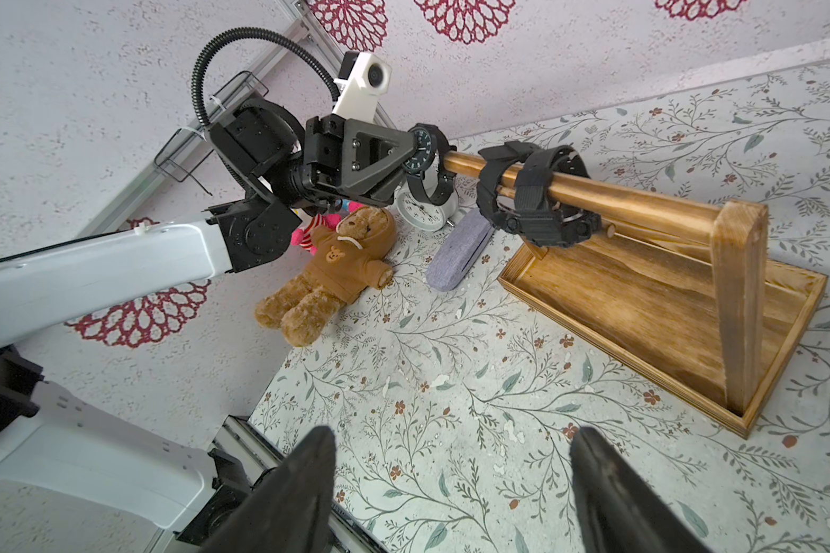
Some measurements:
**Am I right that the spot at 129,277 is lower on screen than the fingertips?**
No.

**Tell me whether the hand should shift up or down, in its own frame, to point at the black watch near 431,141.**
Up.

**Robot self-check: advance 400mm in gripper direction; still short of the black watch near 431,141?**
No.

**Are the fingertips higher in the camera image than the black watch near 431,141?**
No.

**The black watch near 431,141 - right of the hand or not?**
No.

